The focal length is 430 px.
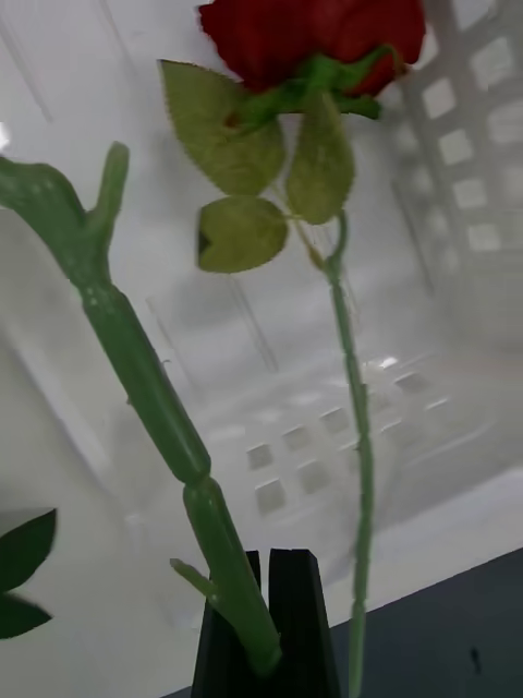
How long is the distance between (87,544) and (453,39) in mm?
357

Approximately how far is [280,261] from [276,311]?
0.029 metres

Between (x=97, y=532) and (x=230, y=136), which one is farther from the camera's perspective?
(x=97, y=532)

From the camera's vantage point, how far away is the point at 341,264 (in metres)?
0.251

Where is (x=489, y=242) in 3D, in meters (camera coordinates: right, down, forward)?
(0.127, -0.059, 0.230)

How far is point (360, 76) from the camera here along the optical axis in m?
0.185

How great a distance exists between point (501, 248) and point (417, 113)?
86 millimetres

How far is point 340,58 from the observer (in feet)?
0.573

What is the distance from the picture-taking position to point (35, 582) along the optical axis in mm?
297

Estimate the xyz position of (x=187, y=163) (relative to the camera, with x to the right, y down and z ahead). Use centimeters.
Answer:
(-3.7, -10.2, 23.1)

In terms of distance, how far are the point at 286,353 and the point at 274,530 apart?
0.339ft

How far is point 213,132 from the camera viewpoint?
0.624 feet

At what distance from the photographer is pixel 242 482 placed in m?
0.239

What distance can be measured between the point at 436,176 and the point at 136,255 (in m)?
0.175

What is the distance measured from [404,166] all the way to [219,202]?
126mm

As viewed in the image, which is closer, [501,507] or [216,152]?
[216,152]

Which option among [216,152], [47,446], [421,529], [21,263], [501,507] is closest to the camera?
[421,529]

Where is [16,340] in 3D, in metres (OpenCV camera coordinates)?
(-0.123, -0.005, 0.219)

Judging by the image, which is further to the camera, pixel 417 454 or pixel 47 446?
pixel 47 446

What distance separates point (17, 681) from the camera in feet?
1.034

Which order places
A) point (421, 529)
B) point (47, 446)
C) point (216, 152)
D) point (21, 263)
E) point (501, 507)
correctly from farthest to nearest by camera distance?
point (501, 507), point (47, 446), point (21, 263), point (216, 152), point (421, 529)

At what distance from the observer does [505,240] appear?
0.724 ft

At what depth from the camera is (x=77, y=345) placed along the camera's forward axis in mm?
249
